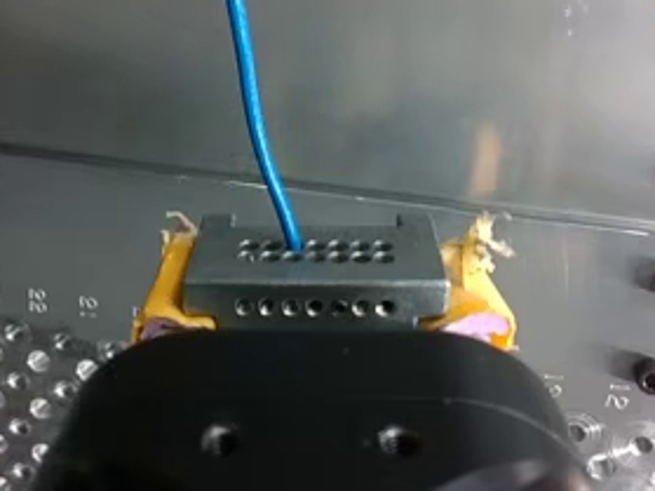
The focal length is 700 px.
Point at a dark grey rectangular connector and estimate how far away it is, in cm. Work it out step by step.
Pixel: (365, 280)
Edge pixels: (188, 271), (442, 271)
Size in pixels = 442 - 188 = 254 px
Actual size ≈ 4.2 cm
Depth = focal length × actual size / size in pixels = 700 × 4.2 / 254 = 11.6 cm
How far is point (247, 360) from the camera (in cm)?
8.3
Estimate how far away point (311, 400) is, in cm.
7.7
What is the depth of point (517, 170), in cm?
20.6
